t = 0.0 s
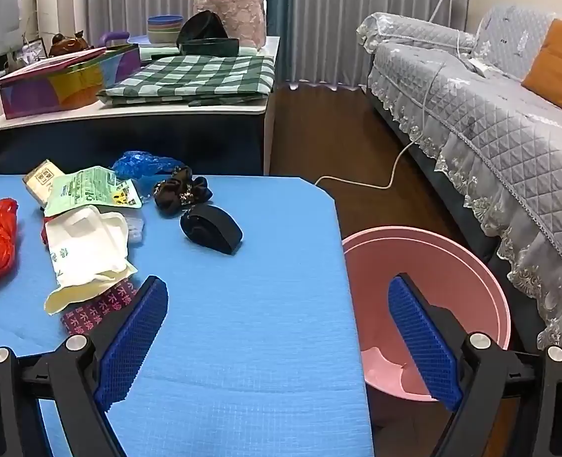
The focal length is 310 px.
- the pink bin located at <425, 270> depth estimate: 0.41 meters.
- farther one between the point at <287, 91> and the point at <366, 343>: The point at <287, 91>.
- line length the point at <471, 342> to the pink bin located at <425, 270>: 0.38 meters.
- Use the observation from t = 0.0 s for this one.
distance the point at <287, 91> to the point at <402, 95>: 1.00 meters.
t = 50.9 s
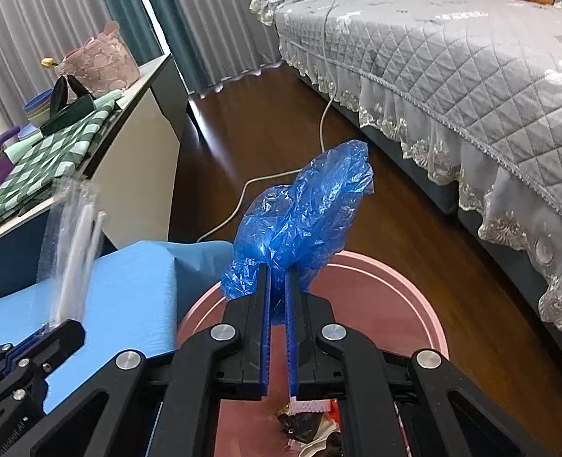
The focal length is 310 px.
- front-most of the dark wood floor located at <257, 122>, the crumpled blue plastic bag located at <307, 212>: The crumpled blue plastic bag.
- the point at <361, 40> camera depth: 0.55 meters.
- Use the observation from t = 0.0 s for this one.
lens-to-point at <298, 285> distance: 0.29 meters.
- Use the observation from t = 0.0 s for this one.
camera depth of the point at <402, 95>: 1.09 meters.
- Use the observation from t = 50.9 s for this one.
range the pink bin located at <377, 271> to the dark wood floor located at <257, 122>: 1.11 meters.
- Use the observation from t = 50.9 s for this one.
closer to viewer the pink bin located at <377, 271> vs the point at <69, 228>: The point at <69, 228>.
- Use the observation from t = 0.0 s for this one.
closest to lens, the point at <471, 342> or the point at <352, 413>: The point at <471, 342>.
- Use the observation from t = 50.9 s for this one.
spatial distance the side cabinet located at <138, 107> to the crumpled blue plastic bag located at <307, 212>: 0.63 meters.
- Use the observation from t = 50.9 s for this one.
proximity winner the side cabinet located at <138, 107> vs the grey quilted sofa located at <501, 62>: The grey quilted sofa.
